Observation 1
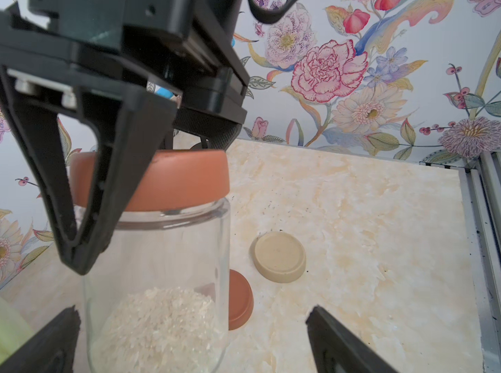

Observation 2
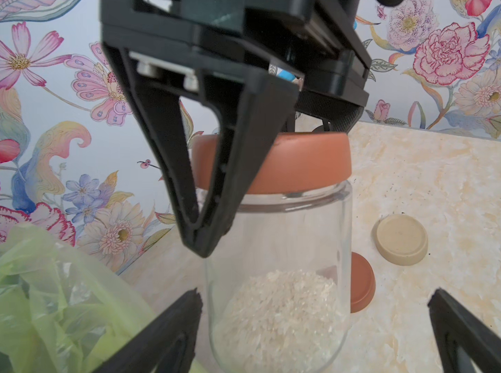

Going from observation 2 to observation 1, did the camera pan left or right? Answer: Right
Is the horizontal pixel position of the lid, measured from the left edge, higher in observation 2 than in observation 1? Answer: Yes
